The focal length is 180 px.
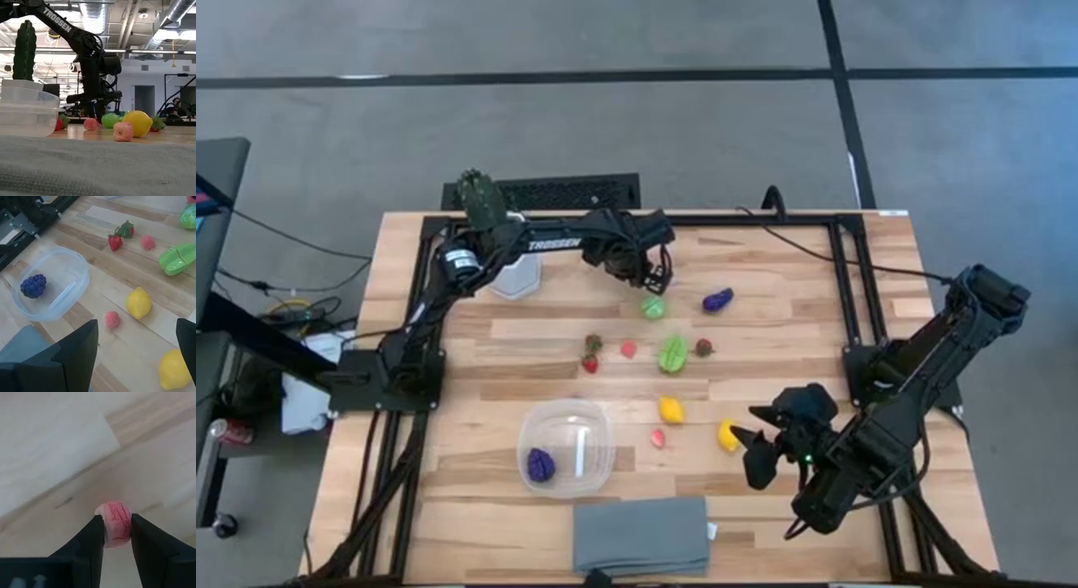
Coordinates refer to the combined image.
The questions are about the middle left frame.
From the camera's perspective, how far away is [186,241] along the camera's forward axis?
0.34m

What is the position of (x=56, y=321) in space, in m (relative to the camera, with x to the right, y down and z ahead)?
(-0.087, 0.057, 0.391)

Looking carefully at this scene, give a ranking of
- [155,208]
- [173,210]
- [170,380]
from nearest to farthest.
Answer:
[170,380], [173,210], [155,208]

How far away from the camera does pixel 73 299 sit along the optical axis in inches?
15.01

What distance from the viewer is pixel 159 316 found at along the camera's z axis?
0.29 meters

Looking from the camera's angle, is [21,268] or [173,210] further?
[21,268]

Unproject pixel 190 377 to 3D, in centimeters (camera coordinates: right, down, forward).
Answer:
(11.7, 10.7, 20.9)

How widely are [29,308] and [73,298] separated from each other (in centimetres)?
12.5

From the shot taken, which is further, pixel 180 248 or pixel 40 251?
pixel 40 251

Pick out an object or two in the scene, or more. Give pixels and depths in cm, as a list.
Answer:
- strawberry [116,242]: 40.7 cm

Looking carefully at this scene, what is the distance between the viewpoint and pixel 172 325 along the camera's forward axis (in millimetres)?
273

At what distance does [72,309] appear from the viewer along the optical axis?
0.39 meters

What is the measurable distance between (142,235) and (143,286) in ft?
0.47

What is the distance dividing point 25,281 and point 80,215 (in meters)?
0.29

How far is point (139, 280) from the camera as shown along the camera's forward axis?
1.139 feet

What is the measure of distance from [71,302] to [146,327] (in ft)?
0.55

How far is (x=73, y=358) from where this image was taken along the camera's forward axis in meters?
0.07

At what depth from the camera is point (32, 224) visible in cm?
61.9
